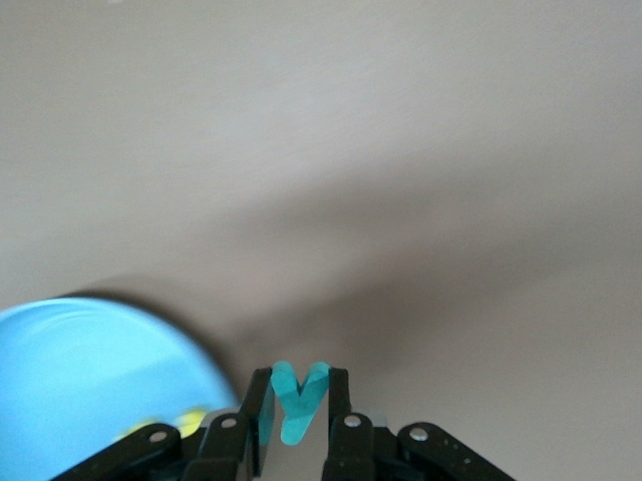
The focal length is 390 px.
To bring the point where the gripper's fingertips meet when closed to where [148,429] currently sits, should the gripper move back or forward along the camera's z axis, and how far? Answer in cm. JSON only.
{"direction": "back", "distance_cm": 5.4}

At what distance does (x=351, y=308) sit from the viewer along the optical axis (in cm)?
26.0

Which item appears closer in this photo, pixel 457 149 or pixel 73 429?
pixel 457 149

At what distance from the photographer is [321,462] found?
288 millimetres

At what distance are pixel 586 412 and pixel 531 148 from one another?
19.2 centimetres

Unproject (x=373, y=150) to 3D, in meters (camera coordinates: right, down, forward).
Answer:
(0.030, -0.057, 0.236)

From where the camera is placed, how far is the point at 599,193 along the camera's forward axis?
239 mm

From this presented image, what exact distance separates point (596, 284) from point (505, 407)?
0.345ft

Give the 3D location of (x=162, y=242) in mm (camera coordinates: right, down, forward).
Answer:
(-105, -2, 251)

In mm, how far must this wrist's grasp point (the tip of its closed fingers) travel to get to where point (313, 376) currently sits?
21

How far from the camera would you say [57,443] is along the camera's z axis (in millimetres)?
279

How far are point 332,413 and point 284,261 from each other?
13.8 cm

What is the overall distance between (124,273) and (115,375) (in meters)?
0.074

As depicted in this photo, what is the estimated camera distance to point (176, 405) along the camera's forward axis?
0.271 metres

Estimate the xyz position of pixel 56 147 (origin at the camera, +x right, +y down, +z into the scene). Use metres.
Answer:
(-0.166, -0.060, 0.239)

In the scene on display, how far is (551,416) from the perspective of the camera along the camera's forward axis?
27.6 cm

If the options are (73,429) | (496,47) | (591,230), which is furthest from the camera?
(73,429)

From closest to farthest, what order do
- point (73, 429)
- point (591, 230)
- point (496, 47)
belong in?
point (496, 47) < point (591, 230) < point (73, 429)

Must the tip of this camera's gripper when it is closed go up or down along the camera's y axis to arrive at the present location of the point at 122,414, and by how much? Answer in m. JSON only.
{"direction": "down", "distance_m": 0.058}

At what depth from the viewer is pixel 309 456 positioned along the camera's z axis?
28.6cm

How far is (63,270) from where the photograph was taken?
257 mm

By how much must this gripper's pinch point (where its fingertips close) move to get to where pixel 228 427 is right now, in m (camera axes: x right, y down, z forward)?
(-0.018, -0.008, -0.049)

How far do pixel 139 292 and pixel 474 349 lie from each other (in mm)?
230

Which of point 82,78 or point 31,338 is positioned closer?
point 82,78

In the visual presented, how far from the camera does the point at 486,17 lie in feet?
0.715

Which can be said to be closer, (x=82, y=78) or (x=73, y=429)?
(x=82, y=78)

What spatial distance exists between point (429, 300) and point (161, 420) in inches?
8.13
